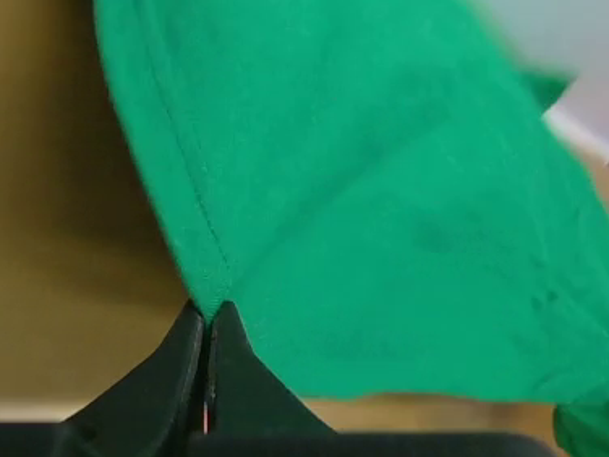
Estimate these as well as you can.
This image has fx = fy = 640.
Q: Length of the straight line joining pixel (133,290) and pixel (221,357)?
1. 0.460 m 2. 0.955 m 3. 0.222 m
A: 3
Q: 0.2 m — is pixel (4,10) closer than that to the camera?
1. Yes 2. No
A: 2
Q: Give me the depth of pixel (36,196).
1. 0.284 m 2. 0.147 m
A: 1
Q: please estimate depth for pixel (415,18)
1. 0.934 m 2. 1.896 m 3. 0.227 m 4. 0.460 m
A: 4
